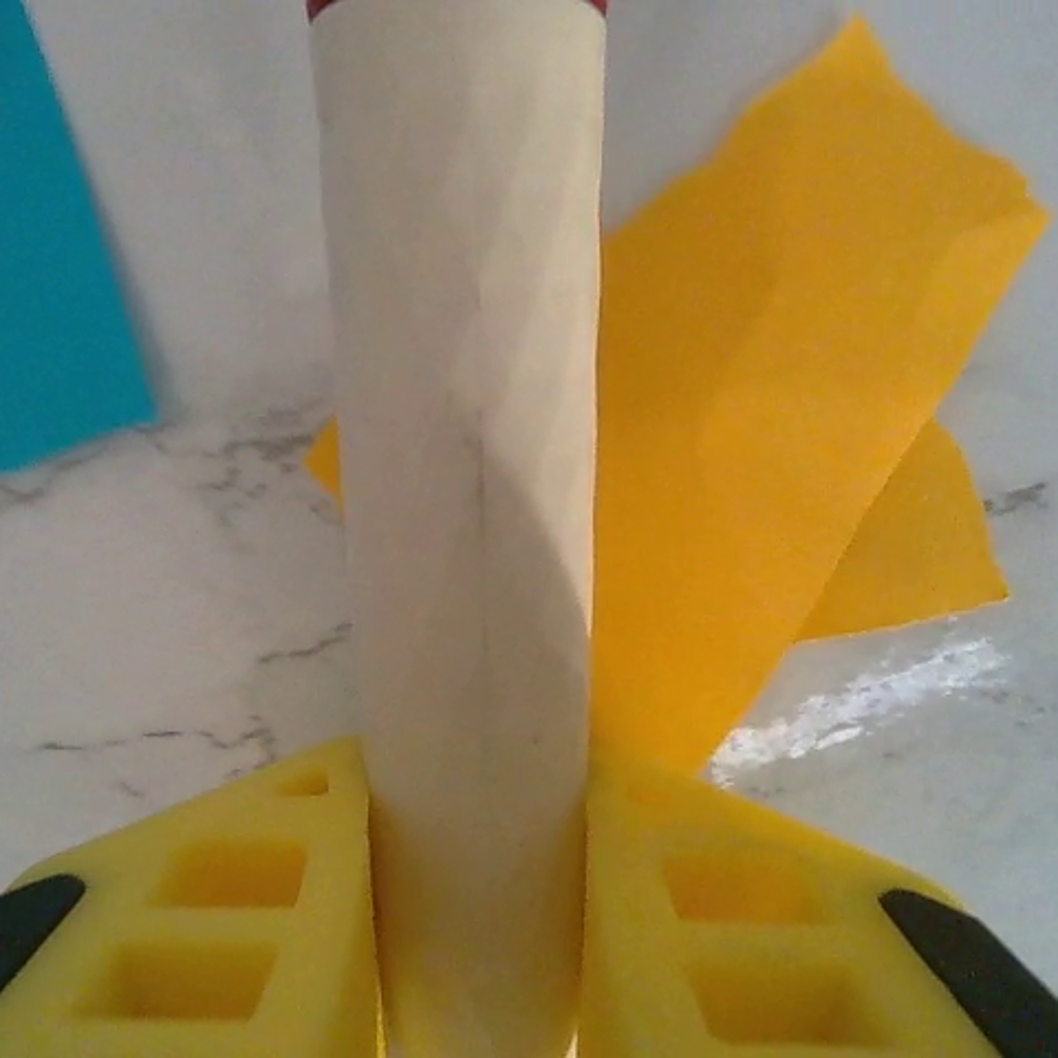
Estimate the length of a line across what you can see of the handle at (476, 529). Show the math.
Physical size ≈ 1.9 cm
Edges: (347, 529), (591, 529)
Size in pixels = 591 − 347 = 244 px
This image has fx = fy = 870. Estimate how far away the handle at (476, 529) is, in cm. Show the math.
Distance from the camera = focal length × physical size ÷ size in pixels = 870 × 1.9 ÷ 244 = 6.8 cm
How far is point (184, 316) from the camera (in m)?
0.088
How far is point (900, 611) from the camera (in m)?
0.093
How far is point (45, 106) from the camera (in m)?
0.085
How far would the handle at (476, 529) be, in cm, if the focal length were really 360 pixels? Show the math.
Distance from the camera = focal length × physical size ÷ size in pixels = 360 × 1.9 ÷ 244 = 2.8 cm
